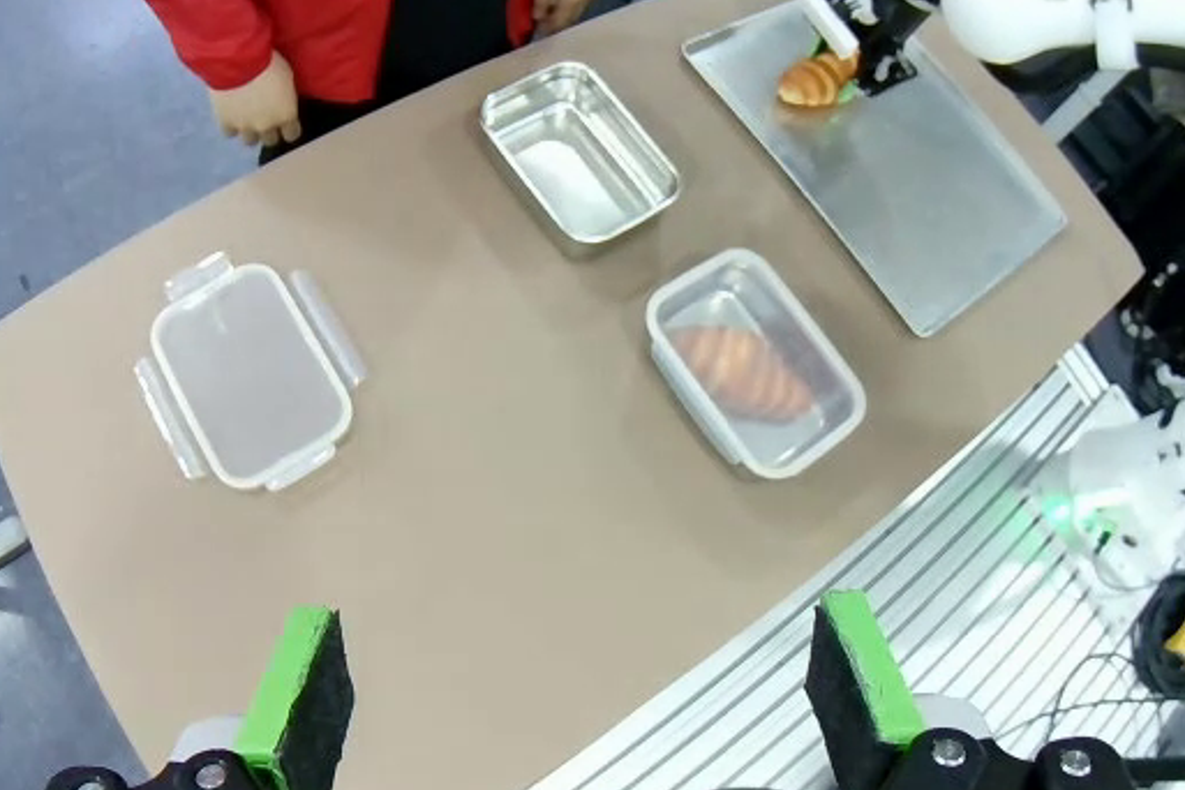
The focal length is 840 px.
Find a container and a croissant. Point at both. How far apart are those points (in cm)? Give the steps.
Container: at (587, 169), depth ≈ 79.8 cm
Croissant: at (735, 366), depth ≈ 75.0 cm
Difference across the image ≈ 23.4 cm
Depth difference = 79.8 - 75.0 = 4.8 cm
Total distance = sqrt(difference across the image^2 + depth difference^2) = sqrt(23.4^2 + 4.8^2) = 23.9 cm
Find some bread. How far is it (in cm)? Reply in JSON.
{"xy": [814, 82], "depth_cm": 83.8}
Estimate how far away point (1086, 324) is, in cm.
84.0
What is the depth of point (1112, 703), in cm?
84.3
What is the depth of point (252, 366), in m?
0.682
